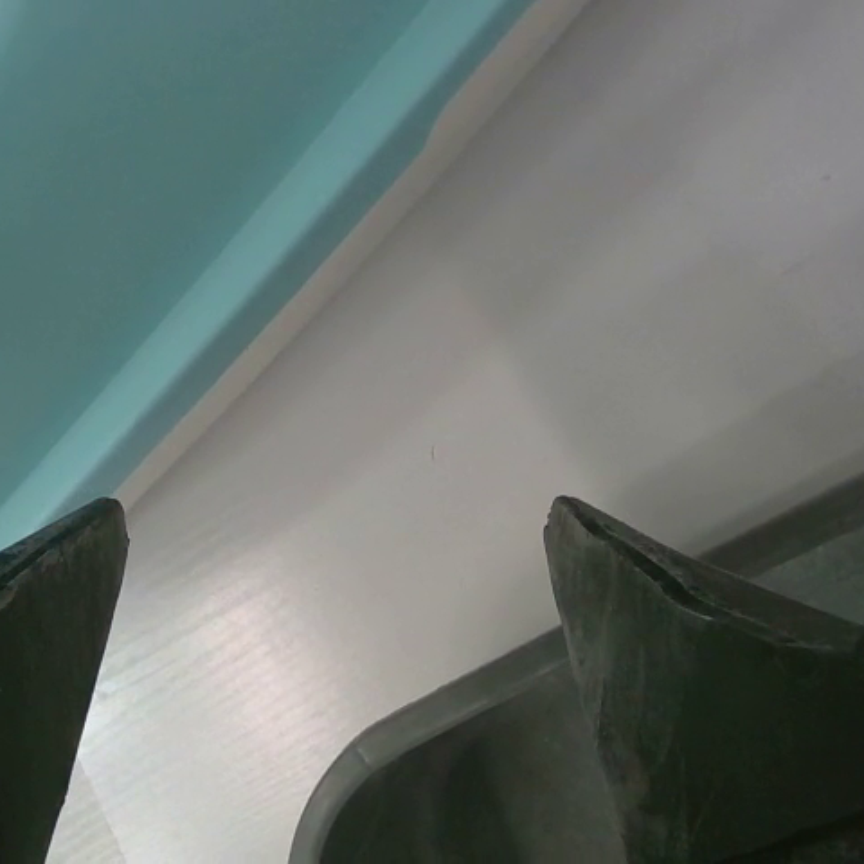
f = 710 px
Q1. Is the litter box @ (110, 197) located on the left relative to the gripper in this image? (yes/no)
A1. Yes

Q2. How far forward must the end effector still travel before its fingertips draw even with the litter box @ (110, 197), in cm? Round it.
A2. Counting only the direction the gripper points, the litter box @ (110, 197) is ahead of the jaw tips by 3 cm.

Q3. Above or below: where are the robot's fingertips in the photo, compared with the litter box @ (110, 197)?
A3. The robot's fingertips appear below the litter box @ (110, 197) in the photo.

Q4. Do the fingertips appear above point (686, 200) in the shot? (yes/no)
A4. No.

